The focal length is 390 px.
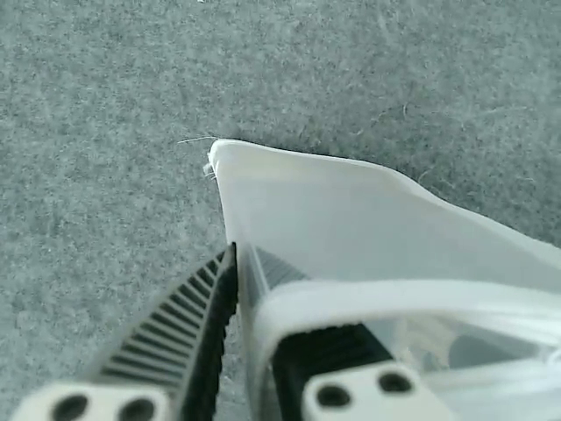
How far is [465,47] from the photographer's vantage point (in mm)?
318

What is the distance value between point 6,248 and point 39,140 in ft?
0.251

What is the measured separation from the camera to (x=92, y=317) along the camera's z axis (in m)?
0.266

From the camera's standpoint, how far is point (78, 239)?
0.882 ft

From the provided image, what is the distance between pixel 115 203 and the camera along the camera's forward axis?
27.2 centimetres

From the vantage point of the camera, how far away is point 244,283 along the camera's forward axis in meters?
0.123

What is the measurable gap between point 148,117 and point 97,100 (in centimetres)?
3.8

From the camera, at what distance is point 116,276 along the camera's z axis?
0.269m

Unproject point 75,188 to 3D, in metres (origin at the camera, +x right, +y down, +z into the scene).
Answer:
(-0.140, -0.018, 0.271)

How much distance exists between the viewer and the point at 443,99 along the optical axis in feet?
1.025

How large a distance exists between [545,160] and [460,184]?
0.073 metres

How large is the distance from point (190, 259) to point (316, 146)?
0.125 meters

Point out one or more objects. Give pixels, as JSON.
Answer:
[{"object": "pouch", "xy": [351, 220]}]

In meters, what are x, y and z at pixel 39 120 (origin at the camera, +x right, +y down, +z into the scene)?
(-0.169, -0.066, 0.277)

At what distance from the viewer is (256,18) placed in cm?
31.0
